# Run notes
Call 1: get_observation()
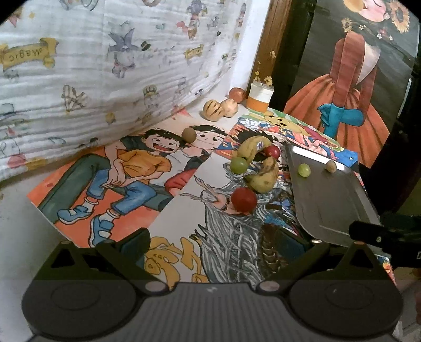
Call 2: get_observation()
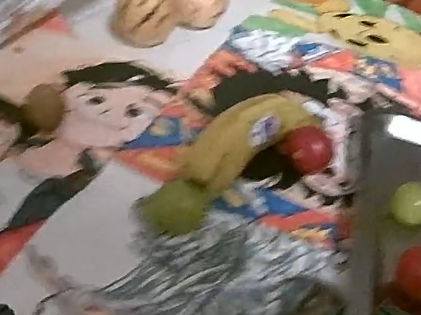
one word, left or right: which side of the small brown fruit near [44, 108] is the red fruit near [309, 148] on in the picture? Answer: Right.
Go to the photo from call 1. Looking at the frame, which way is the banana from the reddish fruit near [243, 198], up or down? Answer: Up.
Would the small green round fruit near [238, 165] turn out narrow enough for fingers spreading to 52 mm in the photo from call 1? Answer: Yes.
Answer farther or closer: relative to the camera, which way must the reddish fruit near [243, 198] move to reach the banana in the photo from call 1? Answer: Farther.
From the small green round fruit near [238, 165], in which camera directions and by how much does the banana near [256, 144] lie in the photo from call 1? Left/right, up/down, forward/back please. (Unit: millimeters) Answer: Right 39 mm, then up 42 mm, then forward 48 mm.
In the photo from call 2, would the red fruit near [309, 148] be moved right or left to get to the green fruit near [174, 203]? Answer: Left.
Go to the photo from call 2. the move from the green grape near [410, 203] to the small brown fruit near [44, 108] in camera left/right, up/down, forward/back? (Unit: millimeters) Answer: Left 215 mm, then up 56 mm, then forward 10 mm.
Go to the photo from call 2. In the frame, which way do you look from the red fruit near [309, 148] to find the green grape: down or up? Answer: Down.
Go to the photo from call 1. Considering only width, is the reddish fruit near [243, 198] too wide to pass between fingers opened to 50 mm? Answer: No.
